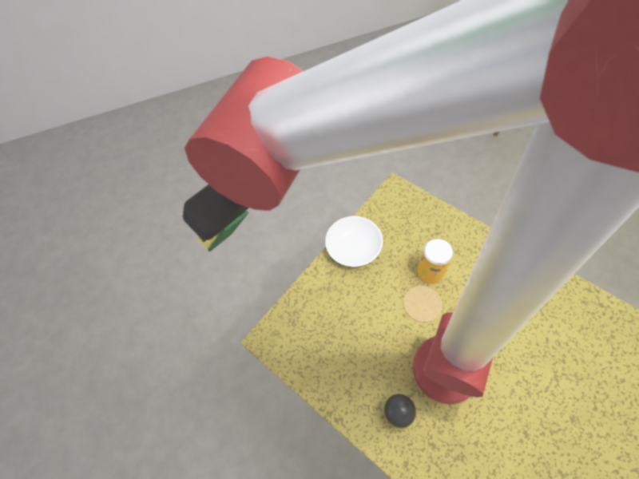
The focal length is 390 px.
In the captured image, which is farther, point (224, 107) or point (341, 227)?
point (341, 227)

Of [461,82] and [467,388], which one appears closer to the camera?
[461,82]

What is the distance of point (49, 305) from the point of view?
2096mm

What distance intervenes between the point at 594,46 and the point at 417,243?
2.949 feet

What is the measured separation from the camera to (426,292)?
3.196 feet

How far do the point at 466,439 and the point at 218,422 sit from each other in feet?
4.130

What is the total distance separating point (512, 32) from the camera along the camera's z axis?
0.202 metres

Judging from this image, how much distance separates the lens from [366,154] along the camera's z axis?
1.067 ft

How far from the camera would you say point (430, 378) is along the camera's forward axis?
0.754 metres

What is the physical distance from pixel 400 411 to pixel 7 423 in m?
1.974

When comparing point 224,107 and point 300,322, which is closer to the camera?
point 224,107

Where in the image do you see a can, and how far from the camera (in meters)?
(434, 261), 0.885 meters

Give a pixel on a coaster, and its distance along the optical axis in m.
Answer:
[422, 303], 0.961 m

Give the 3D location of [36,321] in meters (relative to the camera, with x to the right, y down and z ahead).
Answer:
(-1.483, 0.429, 2.058)

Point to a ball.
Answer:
[399, 410]

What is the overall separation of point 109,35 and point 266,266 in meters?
1.732

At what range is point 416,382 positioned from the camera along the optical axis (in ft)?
2.861

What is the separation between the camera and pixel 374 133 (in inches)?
11.27

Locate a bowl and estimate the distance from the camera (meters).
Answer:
[354, 241], 1.060 meters

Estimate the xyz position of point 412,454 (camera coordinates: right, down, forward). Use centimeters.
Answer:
(19.3, 44.5, 81.3)

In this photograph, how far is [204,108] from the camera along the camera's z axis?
8.940ft
